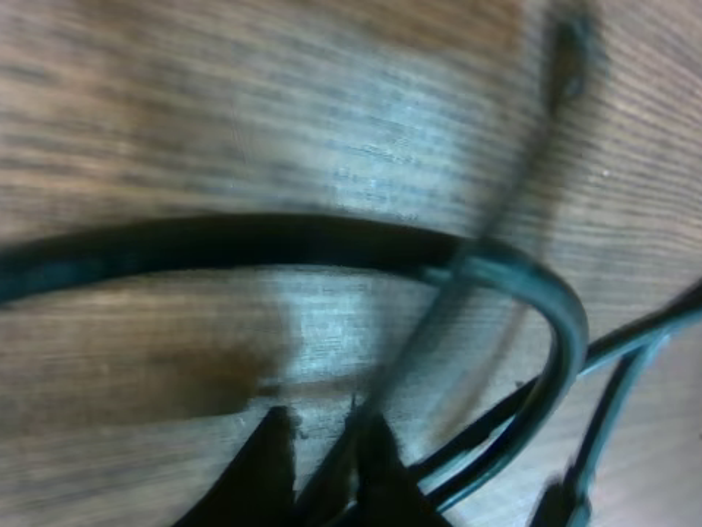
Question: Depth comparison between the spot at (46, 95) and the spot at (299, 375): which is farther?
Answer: spot at (299, 375)

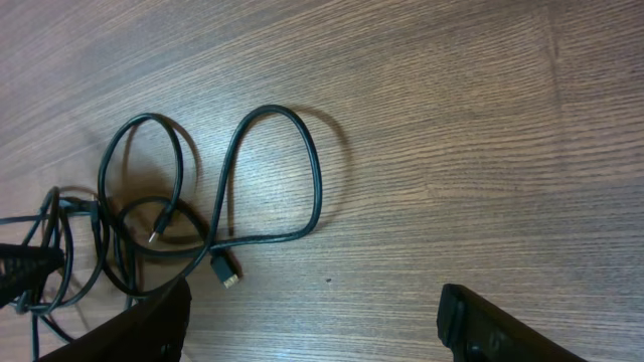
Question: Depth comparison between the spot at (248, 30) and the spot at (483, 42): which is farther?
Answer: spot at (248, 30)

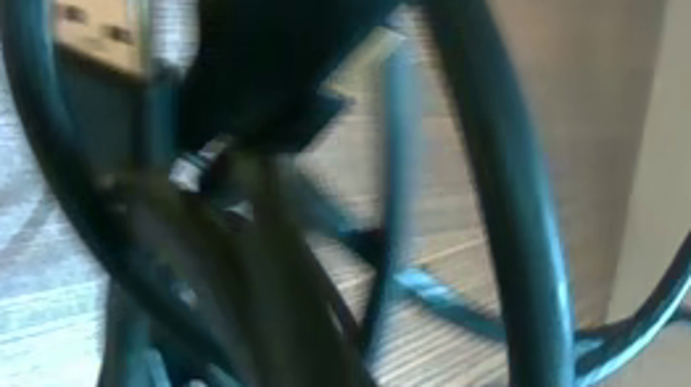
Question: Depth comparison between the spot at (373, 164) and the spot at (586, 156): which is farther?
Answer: spot at (586, 156)

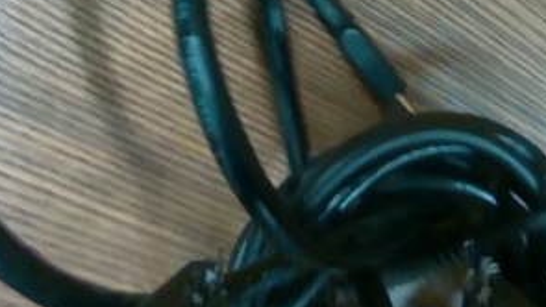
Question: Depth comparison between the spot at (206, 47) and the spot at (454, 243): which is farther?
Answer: spot at (454, 243)

